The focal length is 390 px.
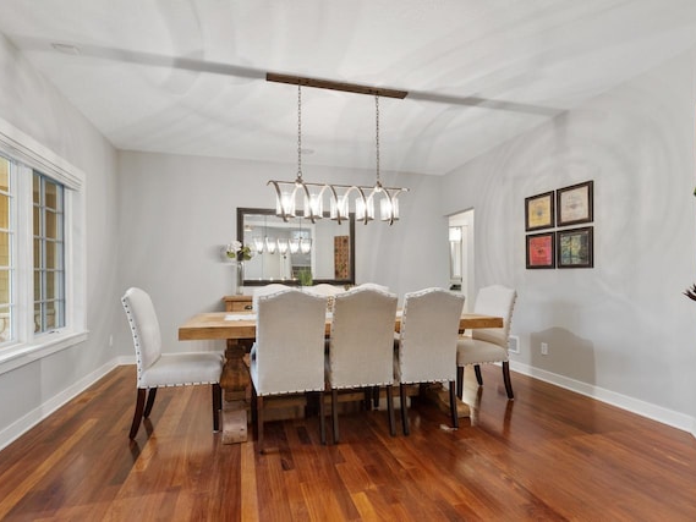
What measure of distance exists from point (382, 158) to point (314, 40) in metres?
2.71

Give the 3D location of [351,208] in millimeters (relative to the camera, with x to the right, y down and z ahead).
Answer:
(46, -751, 5578)

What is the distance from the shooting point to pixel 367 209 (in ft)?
10.9

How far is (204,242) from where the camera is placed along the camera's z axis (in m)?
4.91

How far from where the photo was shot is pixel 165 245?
4775 mm

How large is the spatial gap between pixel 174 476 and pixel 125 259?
3.36 m

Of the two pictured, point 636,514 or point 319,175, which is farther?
point 319,175

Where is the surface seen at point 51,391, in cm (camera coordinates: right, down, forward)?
(-228, 101, 295)

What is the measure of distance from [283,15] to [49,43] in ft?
5.13

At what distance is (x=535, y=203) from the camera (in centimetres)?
402

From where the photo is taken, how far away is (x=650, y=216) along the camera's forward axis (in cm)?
294

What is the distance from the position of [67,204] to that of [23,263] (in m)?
0.93

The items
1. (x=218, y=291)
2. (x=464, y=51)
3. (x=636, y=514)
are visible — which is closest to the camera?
(x=636, y=514)

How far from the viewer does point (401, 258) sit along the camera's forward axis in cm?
570

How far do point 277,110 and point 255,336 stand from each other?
2136mm

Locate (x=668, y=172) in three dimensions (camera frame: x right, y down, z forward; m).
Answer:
(2.26, -0.62, 2.82)

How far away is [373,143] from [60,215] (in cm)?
321

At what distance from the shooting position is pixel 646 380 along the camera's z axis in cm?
296

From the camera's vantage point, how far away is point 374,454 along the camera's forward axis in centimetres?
231

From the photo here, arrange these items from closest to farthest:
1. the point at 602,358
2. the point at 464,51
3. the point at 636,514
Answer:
1. the point at 636,514
2. the point at 464,51
3. the point at 602,358

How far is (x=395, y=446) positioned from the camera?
7.90 feet

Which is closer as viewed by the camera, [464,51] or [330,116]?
[464,51]
